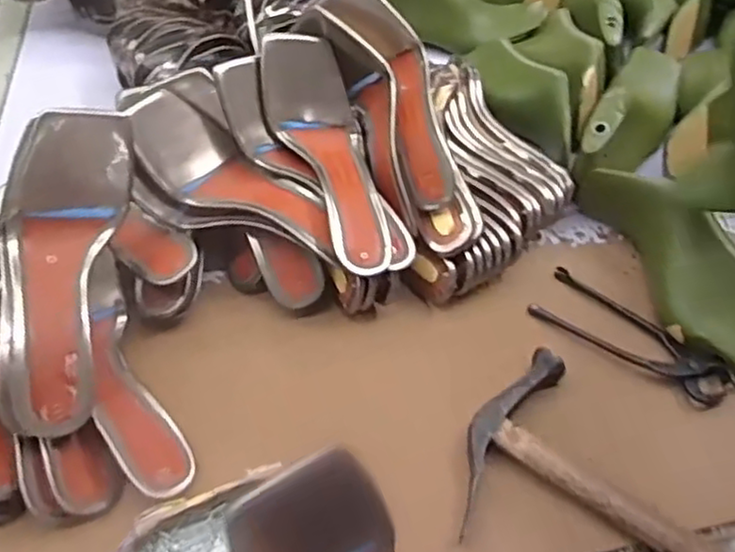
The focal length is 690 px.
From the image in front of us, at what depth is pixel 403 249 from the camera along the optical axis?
57.0 cm

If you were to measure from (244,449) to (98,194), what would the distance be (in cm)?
21.8

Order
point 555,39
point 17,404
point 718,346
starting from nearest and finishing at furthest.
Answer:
point 17,404 → point 718,346 → point 555,39

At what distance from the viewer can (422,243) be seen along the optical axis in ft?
1.94

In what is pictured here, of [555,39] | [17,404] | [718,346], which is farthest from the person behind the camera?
[555,39]

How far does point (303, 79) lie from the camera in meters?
0.61

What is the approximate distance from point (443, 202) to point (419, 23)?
1.171ft

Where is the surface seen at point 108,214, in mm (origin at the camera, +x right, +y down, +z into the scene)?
(-194, -48, 540)

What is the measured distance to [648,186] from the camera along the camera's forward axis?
570mm

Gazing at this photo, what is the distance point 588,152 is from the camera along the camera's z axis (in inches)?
24.36

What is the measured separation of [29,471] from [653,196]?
1.677ft

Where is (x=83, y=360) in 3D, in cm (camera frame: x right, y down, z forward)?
(-19.3, 5.6, 50.0)

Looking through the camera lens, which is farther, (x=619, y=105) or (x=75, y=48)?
(x=75, y=48)

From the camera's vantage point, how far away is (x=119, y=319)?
0.58m

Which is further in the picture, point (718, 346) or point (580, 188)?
point (580, 188)

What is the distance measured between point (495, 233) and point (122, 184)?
30.4 cm

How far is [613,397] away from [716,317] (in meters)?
0.11

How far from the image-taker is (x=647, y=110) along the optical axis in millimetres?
687

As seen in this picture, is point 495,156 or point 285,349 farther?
point 495,156

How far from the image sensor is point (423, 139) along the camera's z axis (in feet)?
1.93

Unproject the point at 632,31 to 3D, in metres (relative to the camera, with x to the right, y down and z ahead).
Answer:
(0.322, -0.297, 0.795)

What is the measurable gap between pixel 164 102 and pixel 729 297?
48.9 cm

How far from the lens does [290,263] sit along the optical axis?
59.7 centimetres
